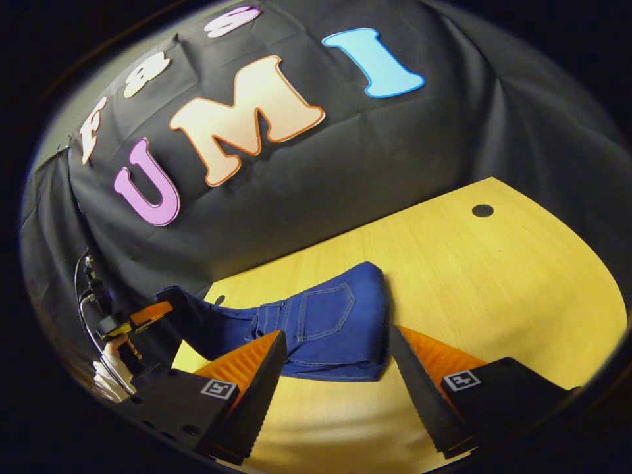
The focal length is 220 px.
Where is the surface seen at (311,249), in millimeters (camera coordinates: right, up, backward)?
(-16, -43, -659)

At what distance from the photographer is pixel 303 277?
0.56 metres

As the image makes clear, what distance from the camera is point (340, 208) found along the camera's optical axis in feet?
1.94

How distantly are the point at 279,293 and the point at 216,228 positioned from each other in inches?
12.44

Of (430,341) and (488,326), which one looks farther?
(488,326)

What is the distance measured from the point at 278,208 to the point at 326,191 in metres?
0.15

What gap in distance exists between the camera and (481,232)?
0.36 meters

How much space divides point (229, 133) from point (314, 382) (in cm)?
67.3

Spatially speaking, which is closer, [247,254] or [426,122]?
[426,122]

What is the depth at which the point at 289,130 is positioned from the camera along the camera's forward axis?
0.48 m

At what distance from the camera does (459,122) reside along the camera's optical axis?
413 mm

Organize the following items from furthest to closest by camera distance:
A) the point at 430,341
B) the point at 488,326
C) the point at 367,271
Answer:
the point at 367,271 > the point at 488,326 > the point at 430,341

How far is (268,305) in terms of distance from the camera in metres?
0.44

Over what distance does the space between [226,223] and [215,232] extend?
60 millimetres

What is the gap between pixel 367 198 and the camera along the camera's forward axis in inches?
22.49

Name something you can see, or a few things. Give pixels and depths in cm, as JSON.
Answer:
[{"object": "yellow table", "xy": [507, 276], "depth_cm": 25.1}]

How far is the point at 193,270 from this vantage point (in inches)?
28.95

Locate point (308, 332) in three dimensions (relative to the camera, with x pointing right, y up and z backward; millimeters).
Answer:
(-16, -185, -332)
